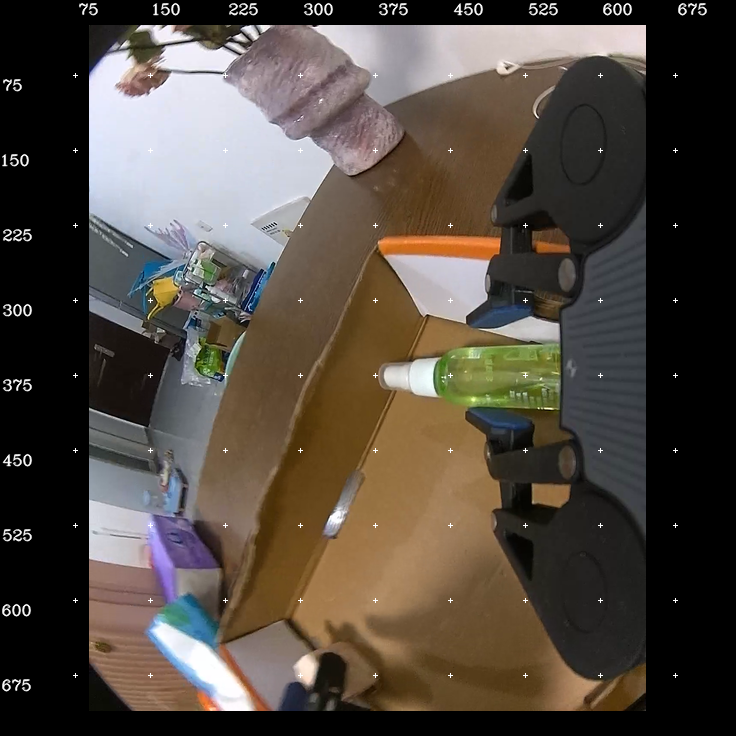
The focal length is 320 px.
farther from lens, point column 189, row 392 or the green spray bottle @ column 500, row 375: point column 189, row 392
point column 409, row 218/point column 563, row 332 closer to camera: point column 563, row 332
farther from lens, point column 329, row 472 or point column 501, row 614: point column 329, row 472
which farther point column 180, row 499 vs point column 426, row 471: point column 180, row 499
